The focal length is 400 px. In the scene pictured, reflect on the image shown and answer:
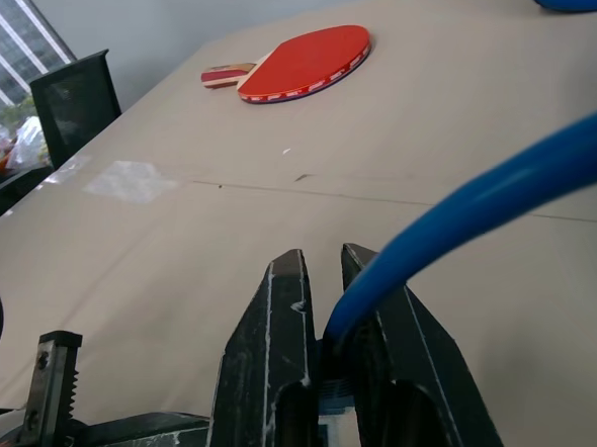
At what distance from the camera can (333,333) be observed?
7.1 centimetres

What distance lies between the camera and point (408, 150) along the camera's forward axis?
10.60 inches

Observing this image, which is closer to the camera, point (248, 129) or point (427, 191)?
point (427, 191)

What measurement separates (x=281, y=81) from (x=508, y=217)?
416mm

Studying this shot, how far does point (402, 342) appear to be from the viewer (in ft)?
0.208

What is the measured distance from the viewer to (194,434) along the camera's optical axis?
11.3 cm

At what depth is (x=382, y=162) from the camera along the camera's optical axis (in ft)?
0.893

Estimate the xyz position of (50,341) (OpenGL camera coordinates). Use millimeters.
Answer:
(-93, -44, -146)

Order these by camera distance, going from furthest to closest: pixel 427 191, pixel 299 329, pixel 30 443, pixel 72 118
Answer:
pixel 72 118, pixel 427 191, pixel 30 443, pixel 299 329

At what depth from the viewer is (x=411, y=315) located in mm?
69

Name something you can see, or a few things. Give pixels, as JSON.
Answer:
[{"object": "blue cable", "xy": [472, 206]}]

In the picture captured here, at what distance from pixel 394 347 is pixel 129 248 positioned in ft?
1.032

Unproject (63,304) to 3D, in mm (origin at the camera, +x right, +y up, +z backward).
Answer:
(-189, -66, -314)

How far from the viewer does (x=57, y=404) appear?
13.5 cm

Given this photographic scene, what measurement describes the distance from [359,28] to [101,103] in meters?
0.707

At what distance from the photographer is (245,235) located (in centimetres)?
27.8

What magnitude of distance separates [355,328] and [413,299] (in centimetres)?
1.2
